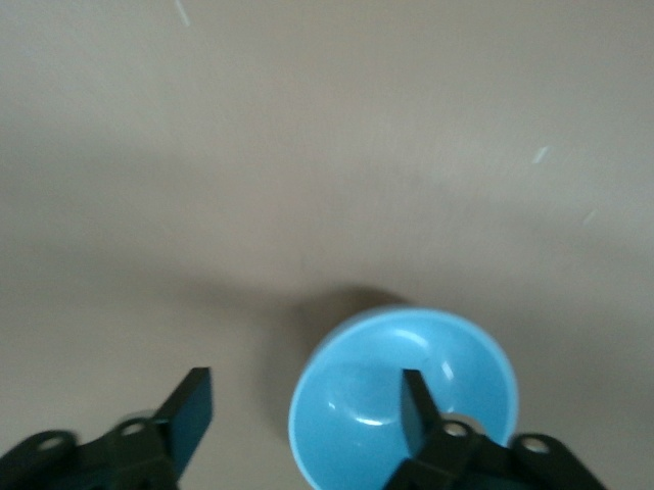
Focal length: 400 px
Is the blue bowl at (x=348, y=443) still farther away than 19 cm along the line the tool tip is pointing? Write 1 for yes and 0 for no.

0

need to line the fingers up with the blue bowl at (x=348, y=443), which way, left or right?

It's right for the blue bowl at (x=348, y=443).

